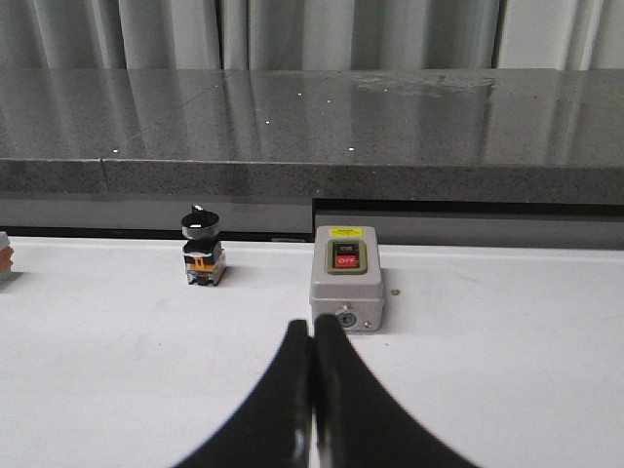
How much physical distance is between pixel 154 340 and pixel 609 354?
356 millimetres

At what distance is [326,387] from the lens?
83 mm

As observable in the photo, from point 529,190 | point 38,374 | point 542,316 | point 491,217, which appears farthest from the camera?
point 491,217

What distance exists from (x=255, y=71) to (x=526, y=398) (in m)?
0.862

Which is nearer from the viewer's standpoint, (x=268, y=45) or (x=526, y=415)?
(x=526, y=415)

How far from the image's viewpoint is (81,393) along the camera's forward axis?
1.127ft

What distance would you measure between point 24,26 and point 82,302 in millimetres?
953

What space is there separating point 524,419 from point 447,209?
24.2 cm

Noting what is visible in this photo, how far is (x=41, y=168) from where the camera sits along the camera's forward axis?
51.6cm

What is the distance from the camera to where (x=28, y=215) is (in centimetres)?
55.9

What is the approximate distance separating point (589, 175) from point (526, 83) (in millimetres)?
467

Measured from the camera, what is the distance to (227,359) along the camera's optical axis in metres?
0.373

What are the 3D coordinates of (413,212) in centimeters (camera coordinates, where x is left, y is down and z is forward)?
(-11.3, -1.1, 51.6)

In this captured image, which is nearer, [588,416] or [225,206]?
[588,416]

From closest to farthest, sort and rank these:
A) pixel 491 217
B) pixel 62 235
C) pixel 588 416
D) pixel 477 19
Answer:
1. pixel 588 416
2. pixel 491 217
3. pixel 62 235
4. pixel 477 19

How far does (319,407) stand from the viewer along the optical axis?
90 mm

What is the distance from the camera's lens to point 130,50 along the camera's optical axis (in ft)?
3.494

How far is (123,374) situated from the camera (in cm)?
35.9

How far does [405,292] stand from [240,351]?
0.162 meters

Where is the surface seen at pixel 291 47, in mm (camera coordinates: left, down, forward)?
(40, -395, 1085)

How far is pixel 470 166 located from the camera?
47.6 cm

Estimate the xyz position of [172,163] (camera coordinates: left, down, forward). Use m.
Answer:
(0.142, -0.062, 0.501)

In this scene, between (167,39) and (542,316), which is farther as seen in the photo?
(167,39)
